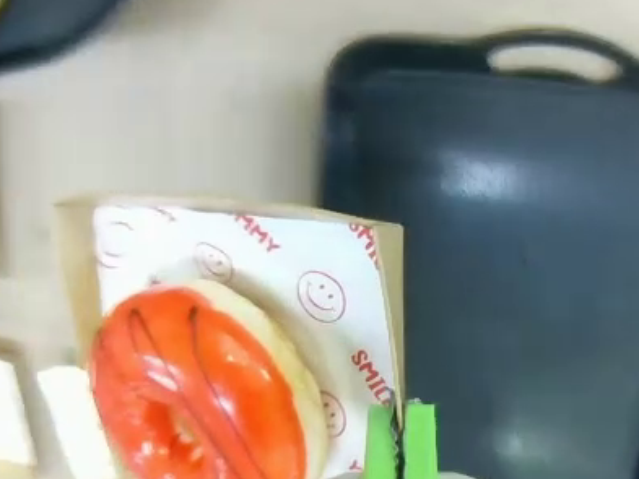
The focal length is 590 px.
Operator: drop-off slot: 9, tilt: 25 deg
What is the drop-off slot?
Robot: Slot 9
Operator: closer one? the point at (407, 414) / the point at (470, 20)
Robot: point at (407, 414)
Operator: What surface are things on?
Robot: A pale, light-coloured tabletop
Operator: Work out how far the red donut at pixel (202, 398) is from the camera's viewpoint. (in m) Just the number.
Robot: 0.171
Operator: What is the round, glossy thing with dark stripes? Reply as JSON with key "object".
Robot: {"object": "donut"}
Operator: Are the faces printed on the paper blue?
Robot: No, they're red.
